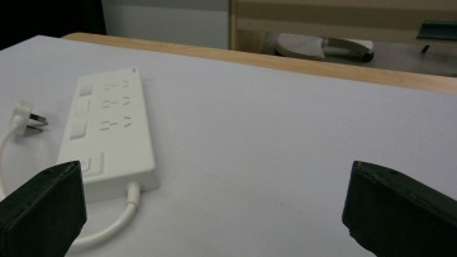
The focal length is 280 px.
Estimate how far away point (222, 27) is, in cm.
147.5
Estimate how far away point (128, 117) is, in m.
0.288
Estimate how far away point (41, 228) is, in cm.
6.8
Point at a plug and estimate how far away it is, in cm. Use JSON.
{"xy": [23, 115], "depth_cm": 30.2}
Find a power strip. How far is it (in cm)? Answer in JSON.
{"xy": [106, 136], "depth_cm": 26.6}
